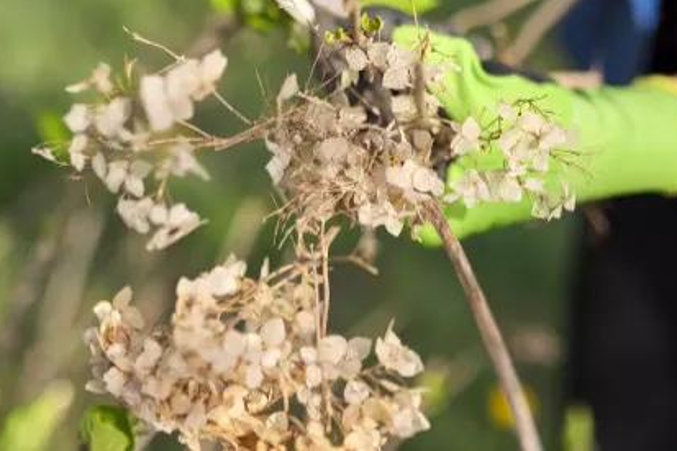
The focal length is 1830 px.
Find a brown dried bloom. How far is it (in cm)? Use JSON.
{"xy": [400, 143], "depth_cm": 87.2}
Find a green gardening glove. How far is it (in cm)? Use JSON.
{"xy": [592, 127], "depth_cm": 100.4}
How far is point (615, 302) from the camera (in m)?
1.52
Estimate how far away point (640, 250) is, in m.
1.51
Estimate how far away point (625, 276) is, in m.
1.52
